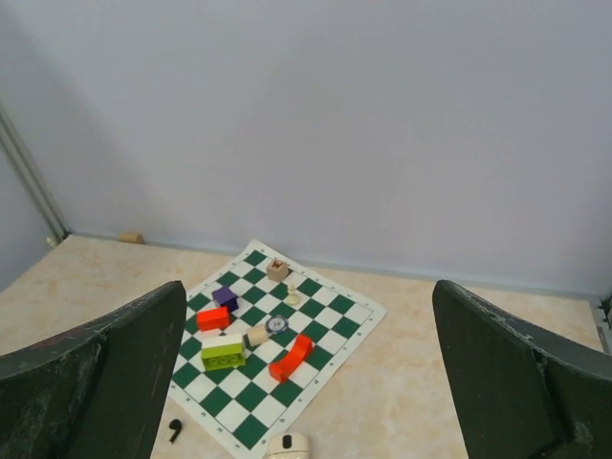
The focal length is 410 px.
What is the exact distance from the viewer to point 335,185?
0.739 m

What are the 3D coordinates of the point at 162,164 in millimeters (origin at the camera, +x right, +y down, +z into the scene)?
(-286, -129, 834)

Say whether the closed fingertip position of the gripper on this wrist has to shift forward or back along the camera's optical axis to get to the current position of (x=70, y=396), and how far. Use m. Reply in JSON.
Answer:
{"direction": "back", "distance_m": 0.069}

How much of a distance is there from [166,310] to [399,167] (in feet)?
1.966

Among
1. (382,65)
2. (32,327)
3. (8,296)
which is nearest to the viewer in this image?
(382,65)

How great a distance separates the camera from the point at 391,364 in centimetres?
62.6

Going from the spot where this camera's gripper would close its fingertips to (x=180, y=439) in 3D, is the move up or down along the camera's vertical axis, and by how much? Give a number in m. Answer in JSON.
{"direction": "down", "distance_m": 0.266}

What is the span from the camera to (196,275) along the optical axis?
2.757ft

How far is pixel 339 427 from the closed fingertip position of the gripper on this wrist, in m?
0.480

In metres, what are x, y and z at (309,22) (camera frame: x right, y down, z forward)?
(0.005, -0.296, 0.590)

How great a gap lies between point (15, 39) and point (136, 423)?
899 mm

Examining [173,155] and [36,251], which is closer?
[173,155]

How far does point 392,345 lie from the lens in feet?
2.145

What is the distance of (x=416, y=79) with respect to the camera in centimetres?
59.1

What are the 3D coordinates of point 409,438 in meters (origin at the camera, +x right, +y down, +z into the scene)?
(0.137, 0.274, 0.534)

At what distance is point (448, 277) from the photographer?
0.779 m

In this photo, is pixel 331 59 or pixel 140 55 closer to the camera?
pixel 331 59

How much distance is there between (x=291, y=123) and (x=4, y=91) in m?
0.606

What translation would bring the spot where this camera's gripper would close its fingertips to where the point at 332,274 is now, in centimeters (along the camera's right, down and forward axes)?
(5.1, 6.7, 65.6)

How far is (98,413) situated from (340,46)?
598mm

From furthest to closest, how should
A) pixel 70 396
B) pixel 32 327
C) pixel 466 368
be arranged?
1. pixel 32 327
2. pixel 466 368
3. pixel 70 396

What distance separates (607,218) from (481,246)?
193 millimetres

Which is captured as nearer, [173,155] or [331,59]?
[331,59]

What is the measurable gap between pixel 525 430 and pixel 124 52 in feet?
2.610

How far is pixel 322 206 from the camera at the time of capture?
776 mm

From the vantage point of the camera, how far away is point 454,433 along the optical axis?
532 millimetres

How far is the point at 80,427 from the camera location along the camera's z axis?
0.083 m
